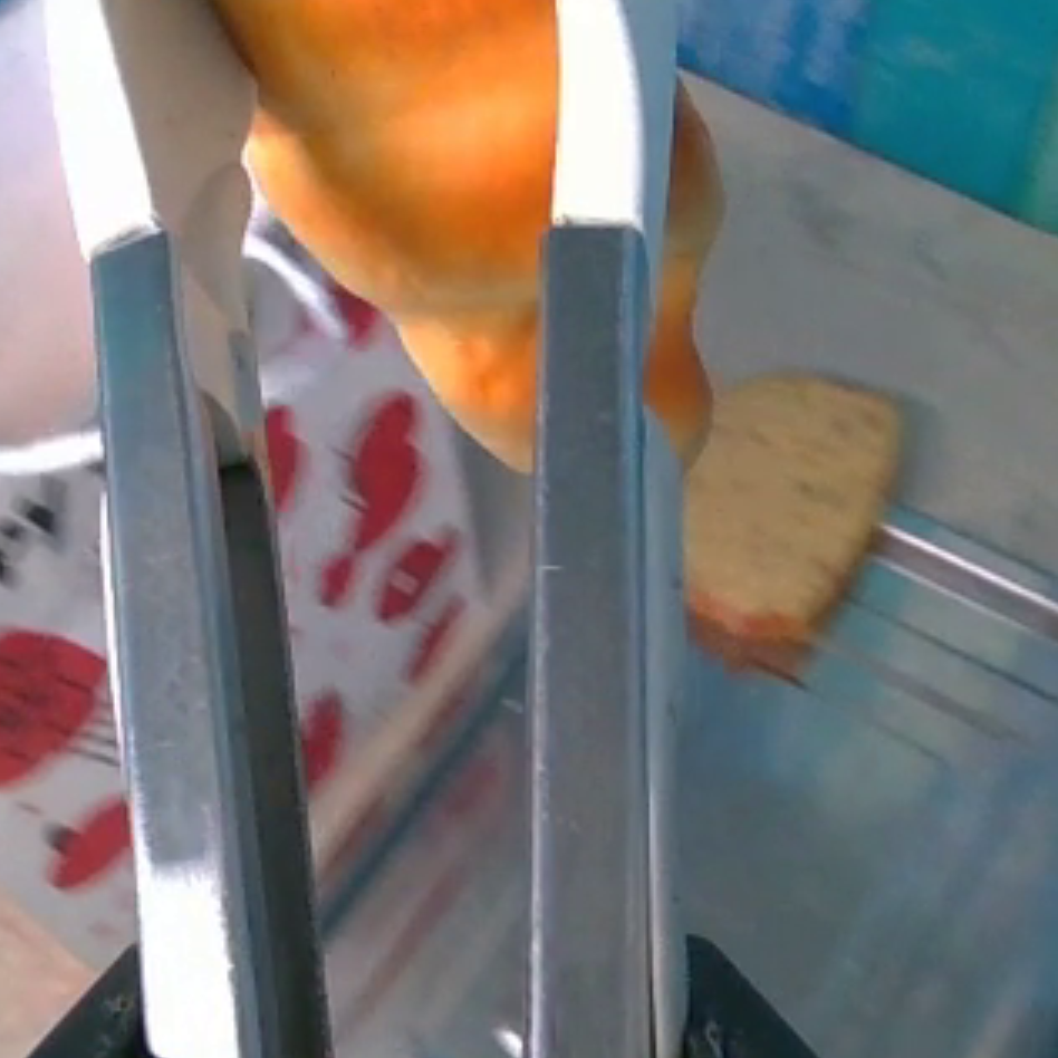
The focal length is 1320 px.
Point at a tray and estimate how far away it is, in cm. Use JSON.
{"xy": [955, 835], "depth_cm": 47.0}
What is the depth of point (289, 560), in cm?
40.7
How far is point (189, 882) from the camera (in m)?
0.08
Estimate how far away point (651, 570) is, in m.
0.09
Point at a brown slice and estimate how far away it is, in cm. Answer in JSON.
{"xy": [791, 480], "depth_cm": 52.3}
